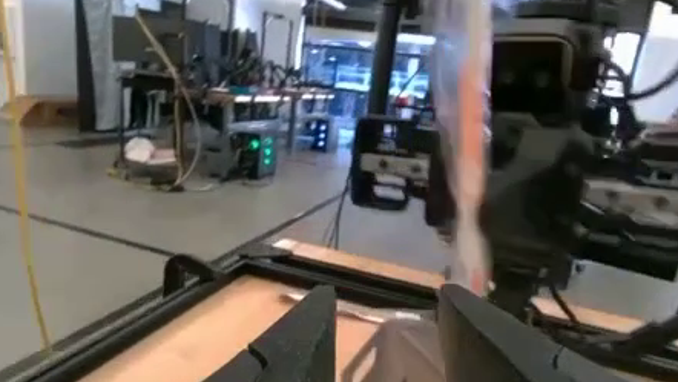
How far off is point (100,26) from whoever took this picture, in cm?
Approximately 566.9 cm
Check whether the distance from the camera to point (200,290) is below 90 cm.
Yep
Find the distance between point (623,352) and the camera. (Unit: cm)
Approximately 56.7 cm
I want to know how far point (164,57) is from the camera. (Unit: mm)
Approximately 4464 mm
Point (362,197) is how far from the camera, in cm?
Approximately 31.4 cm
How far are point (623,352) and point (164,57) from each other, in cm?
Approximately 454.0 cm
